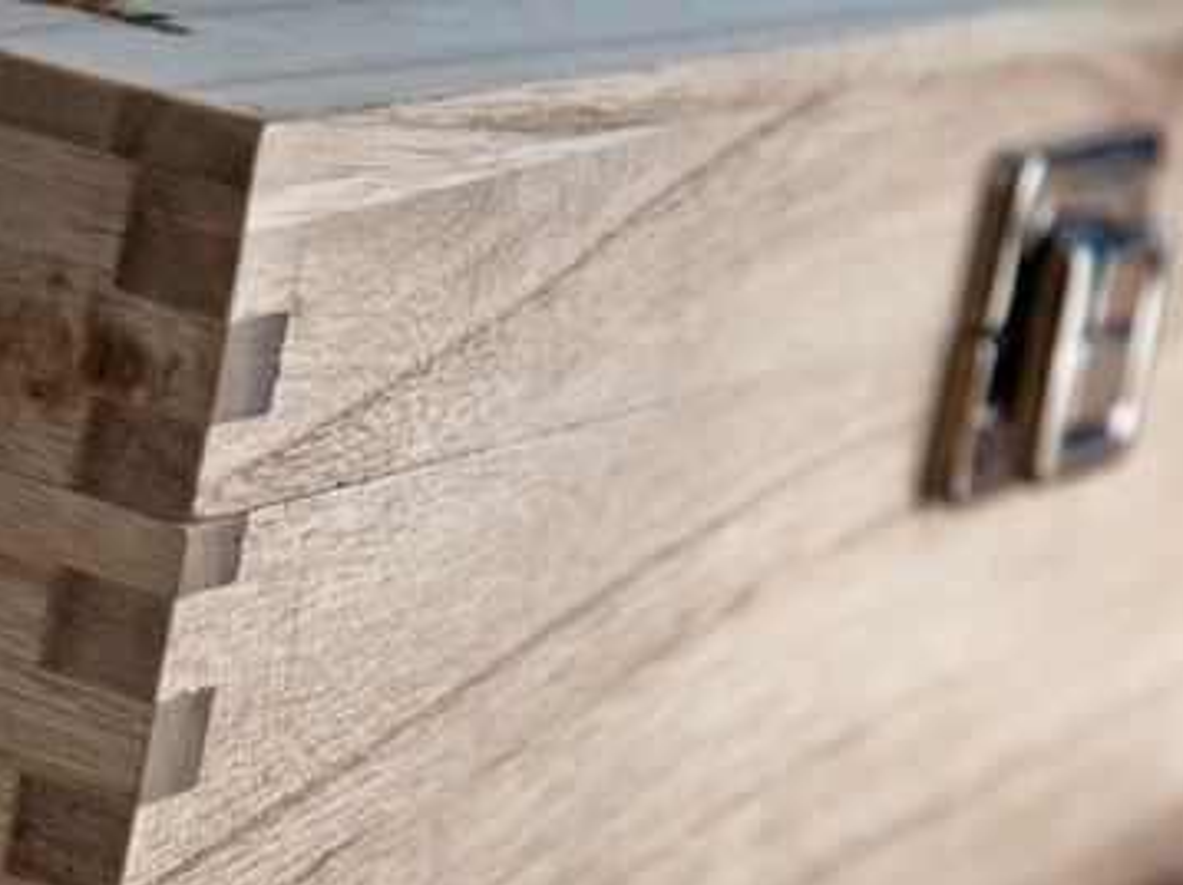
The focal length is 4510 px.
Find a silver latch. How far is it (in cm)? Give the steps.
Pixel: (1055, 315)
Edge pixels: (999, 487), (1111, 133)
Apparent size = sqrt((1111 - 999)^2 + (487 - 133)^2) = 371 px
Physical size: about 3.6 cm
Distance = focal length * physical size / apparent size = 4510 * 3.6 / 371 = 43.8 cm
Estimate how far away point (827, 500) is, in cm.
41.7
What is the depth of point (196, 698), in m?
0.338
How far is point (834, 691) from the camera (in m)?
0.427
